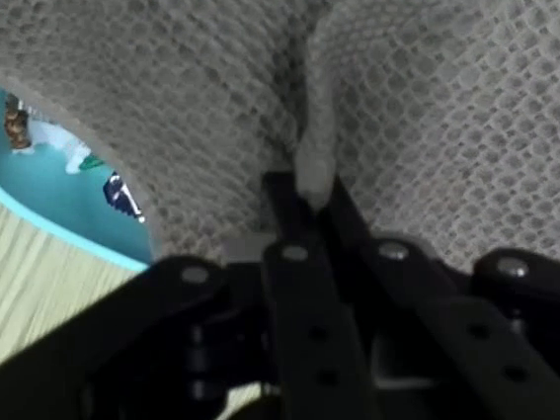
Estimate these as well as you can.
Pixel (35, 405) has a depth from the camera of 9 cm.
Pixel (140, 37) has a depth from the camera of 17 cm.
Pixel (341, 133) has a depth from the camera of 17 cm.
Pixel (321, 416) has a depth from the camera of 8 cm.
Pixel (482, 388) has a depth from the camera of 9 cm.
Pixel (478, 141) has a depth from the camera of 17 cm.
